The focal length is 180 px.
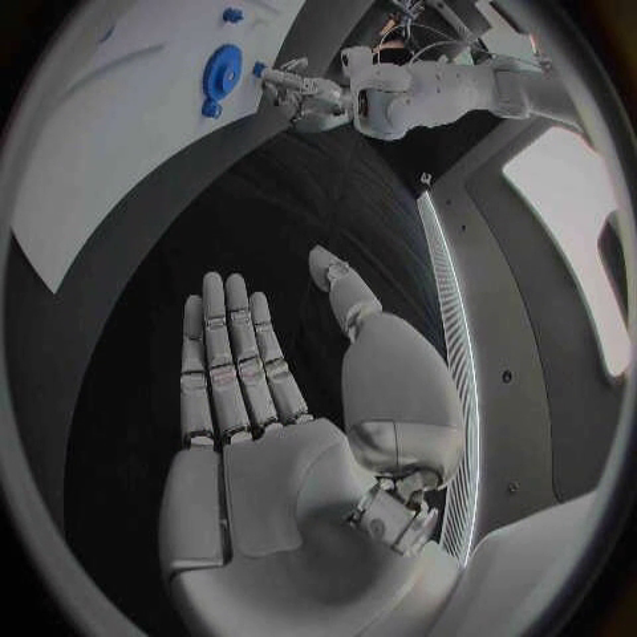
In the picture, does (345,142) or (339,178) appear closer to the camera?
(339,178)

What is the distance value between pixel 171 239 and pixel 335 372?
0.673 m

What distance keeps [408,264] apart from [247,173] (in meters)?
1.277

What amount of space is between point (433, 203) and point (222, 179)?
308.8 cm

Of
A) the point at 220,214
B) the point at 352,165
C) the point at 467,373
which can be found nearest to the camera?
the point at 220,214

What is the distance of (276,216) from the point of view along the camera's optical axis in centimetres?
72.4

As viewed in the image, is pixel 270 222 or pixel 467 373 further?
pixel 467 373

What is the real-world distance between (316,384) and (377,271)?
0.701 m

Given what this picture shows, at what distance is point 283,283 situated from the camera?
63.8 centimetres

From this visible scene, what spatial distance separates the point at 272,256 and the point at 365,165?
1693 mm

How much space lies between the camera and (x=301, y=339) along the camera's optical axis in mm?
602

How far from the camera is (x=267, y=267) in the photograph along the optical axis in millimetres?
623

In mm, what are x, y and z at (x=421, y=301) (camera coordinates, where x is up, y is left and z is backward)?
(102, -854, -1262)

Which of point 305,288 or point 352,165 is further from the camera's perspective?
point 352,165

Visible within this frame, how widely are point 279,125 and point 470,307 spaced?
6.080ft

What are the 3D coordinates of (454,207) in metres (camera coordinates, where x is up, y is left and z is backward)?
(1.235, -1.974, -1.856)

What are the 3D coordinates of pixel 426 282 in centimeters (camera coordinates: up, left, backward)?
(27.4, -107.7, -148.8)

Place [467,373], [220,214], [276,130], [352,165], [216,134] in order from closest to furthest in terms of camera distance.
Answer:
1. [216,134]
2. [276,130]
3. [220,214]
4. [467,373]
5. [352,165]

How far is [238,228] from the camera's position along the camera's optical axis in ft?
1.990

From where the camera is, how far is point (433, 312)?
1363 mm

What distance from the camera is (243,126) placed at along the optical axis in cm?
26.5

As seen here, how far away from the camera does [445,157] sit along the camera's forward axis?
2.036m

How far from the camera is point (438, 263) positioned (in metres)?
1.806
